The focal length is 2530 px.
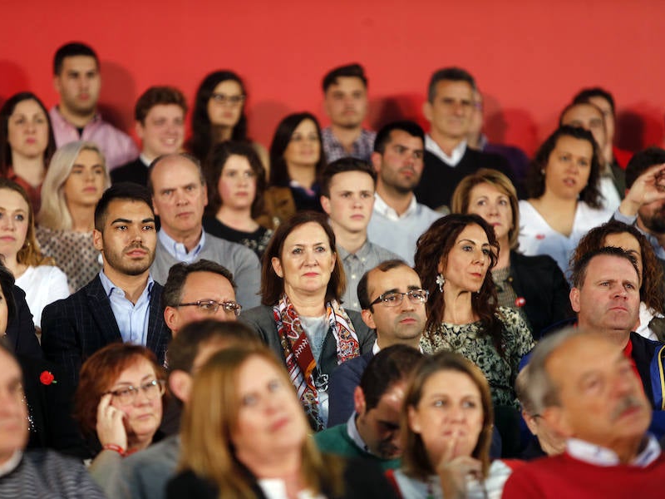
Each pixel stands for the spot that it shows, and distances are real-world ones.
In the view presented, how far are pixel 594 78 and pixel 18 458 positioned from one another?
853cm

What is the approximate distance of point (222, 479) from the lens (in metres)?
5.25

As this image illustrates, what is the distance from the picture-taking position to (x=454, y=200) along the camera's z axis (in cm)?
1049

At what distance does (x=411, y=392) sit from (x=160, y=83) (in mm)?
7027

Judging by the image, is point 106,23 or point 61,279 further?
point 106,23

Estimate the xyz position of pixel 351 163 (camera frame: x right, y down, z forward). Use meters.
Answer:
(0.08, -0.36, 10.52)

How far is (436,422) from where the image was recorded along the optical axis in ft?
20.2

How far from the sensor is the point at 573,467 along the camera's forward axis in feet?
19.2

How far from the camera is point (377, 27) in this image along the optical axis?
13.6m

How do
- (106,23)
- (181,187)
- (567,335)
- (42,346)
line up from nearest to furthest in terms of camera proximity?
(567,335), (42,346), (181,187), (106,23)

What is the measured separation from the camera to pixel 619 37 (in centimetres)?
1393

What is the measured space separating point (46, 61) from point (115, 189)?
3.99m

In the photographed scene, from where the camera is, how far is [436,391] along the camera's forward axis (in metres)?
6.20

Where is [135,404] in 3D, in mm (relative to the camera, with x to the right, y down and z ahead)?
(-533, 418, 6824)

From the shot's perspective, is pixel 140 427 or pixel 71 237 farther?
pixel 71 237

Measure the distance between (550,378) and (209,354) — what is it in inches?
32.7

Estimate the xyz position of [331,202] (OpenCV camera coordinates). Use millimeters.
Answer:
(-5, -193, 10414)

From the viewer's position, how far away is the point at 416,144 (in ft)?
37.6

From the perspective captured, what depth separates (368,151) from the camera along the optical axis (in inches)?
499

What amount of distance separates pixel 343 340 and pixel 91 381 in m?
1.78

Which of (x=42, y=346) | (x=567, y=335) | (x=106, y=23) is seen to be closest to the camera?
(x=567, y=335)

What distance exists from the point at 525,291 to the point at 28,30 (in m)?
3.92

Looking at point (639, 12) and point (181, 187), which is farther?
point (639, 12)
